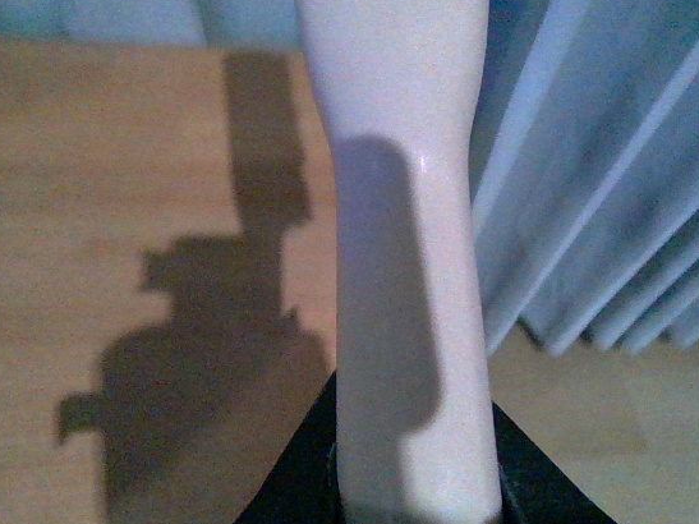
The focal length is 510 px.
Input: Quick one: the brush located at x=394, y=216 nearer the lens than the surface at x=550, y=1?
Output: yes
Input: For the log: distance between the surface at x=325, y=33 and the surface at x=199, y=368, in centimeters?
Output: 24.2 cm
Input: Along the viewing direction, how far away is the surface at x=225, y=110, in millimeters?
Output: 431 mm
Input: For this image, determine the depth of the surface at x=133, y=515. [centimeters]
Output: 24.6 cm
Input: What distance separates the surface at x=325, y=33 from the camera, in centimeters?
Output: 9.2 cm
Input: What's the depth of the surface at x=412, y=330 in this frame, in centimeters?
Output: 7.2 cm
